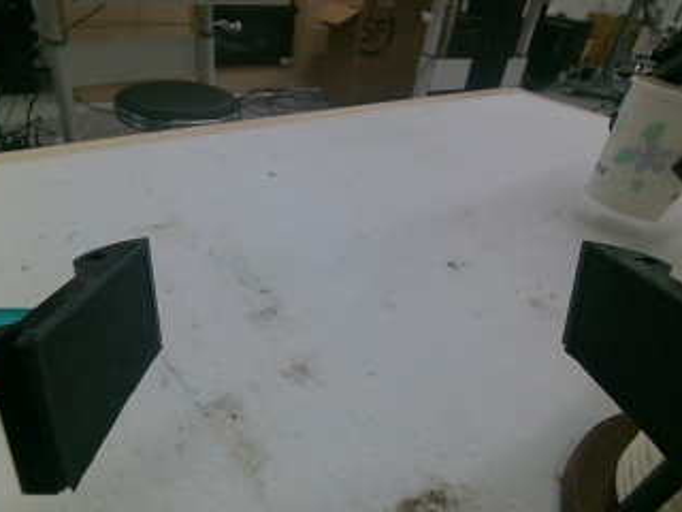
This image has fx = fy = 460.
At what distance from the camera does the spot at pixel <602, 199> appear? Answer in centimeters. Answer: around 33.4 cm
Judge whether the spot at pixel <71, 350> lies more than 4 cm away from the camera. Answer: yes
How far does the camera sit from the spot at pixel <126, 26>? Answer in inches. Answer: around 60.8 in
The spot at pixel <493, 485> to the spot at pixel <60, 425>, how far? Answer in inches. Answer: around 5.7 in
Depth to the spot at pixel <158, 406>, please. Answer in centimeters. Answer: around 16.2 cm
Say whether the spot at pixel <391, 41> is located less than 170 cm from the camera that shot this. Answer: no
